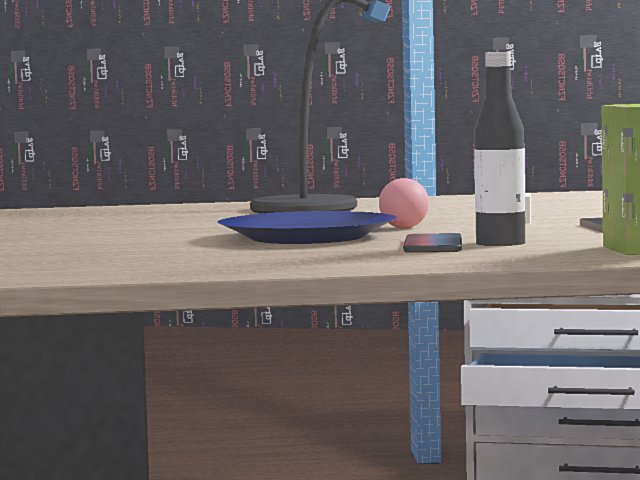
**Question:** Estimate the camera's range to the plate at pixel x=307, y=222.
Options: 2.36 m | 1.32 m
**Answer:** 2.36 m

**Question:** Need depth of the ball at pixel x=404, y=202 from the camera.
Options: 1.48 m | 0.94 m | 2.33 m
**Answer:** 2.33 m

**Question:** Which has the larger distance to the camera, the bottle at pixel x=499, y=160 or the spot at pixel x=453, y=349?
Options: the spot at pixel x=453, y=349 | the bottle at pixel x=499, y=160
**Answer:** the spot at pixel x=453, y=349

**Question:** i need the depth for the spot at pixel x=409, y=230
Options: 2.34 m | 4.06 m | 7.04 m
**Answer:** 2.34 m

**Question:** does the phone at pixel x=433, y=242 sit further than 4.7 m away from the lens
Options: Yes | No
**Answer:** No

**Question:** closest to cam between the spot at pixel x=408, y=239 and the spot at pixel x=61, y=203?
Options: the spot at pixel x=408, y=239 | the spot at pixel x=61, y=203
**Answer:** the spot at pixel x=408, y=239

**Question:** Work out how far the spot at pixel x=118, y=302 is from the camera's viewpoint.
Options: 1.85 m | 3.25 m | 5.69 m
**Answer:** 1.85 m

